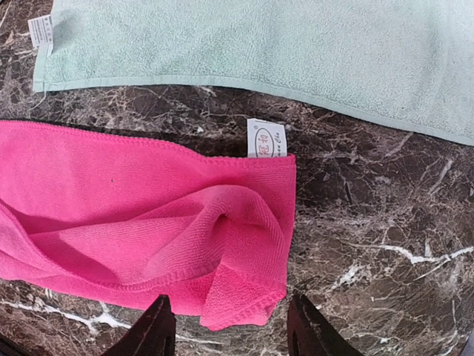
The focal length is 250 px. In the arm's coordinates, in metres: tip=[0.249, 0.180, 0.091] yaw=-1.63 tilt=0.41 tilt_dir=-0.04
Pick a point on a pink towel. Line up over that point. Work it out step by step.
Pink towel: at (149, 237)
Spot straight below the gripper: (232, 267)
Gap right in the picture ≈ -0.049 m
Gap up in the picture ≈ 0.015 m
Picture right, in the arm's axes = (cos(yaw), sin(yaw)) = (cos(-1.63), sin(-1.63)) = (-0.059, -0.998)
Picture up, in the arm's axes = (-sin(yaw), cos(yaw)) = (0.998, -0.059)
Move = gap right · picture right + gap up · picture up = -0.049 · (-0.059, -0.998) + 0.015 · (0.998, -0.059) = (0.018, 0.048) m
Target = tip + move = (0.249, 0.180) + (0.018, 0.048) = (0.267, 0.228) m
Length of the move = √(0.018² + 0.048²) = 0.051 m
Lined up to begin with (within 0.02 m)? 0.051 ≥ 0.02, so no
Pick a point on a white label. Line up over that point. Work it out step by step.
White label: at (267, 137)
Spot straight below the gripper: (232, 267)
Gap right in the picture ≈ 0.024 m
Gap up in the picture ≈ 0.076 m
Picture right, in the arm's axes = (cos(yaw), sin(yaw)) = (cos(-1.63), sin(-1.63)) = (-0.059, -0.998)
Picture up, in the arm's axes = (-sin(yaw), cos(yaw)) = (0.998, -0.059)
Move = gap right · picture right + gap up · picture up = 0.024 · (-0.059, -0.998) + 0.076 · (0.998, -0.059) = (0.074, -0.028) m
Target = tip + move = (0.249, 0.180) + (0.074, -0.028) = (0.323, 0.152) m
Length of the move = √(0.074² + (-0.028)²) = 0.079 m
Lined up to begin with (within 0.02 m)? 0.079 ≥ 0.02, so no
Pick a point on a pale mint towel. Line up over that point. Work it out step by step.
Pale mint towel: at (384, 62)
Spot straight below the gripper: (232, 267)
Gap right in the picture ≈ 0.119 m
Gap up in the picture ≈ 0.137 m
Picture right, in the arm's axes = (cos(yaw), sin(yaw)) = (cos(-1.63), sin(-1.63)) = (-0.059, -0.998)
Picture up, in the arm's axes = (-sin(yaw), cos(yaw)) = (0.998, -0.059)
Move = gap right · picture right + gap up · picture up = 0.119 · (-0.059, -0.998) + 0.137 · (0.998, -0.059) = (0.130, -0.127) m
Target = tip + move = (0.249, 0.180) + (0.130, -0.127) = (0.379, 0.053) m
Length of the move = √(0.130² + (-0.127)²) = 0.182 m
Lined up to begin with (within 0.02 m)? 0.182 ≥ 0.02, so no
